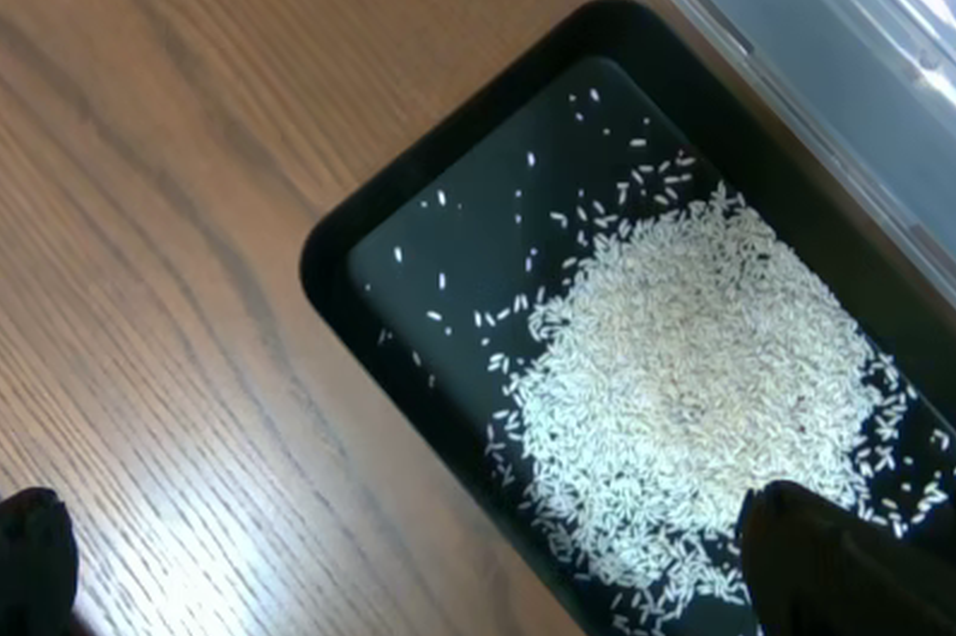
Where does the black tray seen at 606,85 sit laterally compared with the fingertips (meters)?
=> 0.094 meters right
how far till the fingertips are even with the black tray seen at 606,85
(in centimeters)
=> 28.5 centimeters
